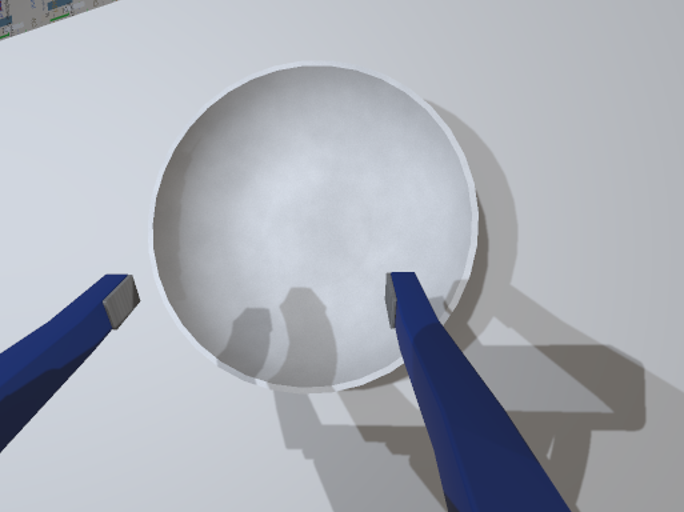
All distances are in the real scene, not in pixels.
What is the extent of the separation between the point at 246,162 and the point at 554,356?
21.1cm

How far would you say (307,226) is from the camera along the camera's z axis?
0.22 metres

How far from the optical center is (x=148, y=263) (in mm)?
238

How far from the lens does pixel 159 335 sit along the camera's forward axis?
0.764 feet

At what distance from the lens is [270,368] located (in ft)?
0.62

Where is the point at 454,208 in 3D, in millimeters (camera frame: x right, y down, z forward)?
(57, -25, 186)

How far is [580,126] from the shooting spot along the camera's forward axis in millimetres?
212

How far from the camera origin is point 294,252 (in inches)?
8.76

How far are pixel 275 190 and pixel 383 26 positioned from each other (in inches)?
5.05

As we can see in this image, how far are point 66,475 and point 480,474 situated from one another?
283 mm

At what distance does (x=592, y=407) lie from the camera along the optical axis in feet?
0.66

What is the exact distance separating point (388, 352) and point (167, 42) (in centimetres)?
25.8

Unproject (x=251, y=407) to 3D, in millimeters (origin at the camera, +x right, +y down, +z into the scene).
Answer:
(-56, 93, 223)

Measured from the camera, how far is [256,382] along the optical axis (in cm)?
17.8
